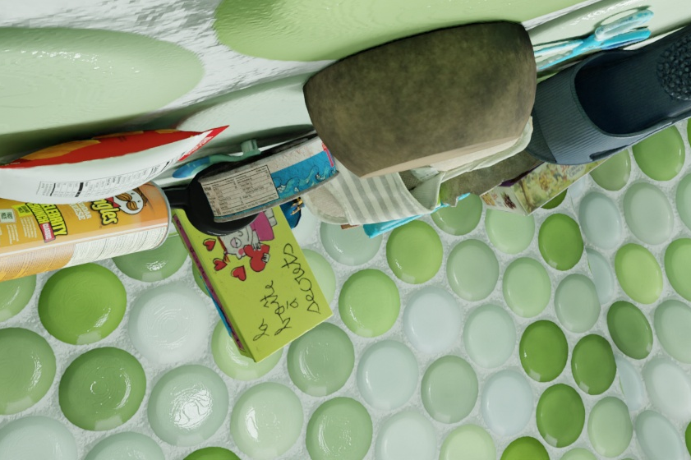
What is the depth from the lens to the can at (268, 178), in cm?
73.7
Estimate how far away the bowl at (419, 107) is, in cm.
52.5
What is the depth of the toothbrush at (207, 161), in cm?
74.4
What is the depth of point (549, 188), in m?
0.87
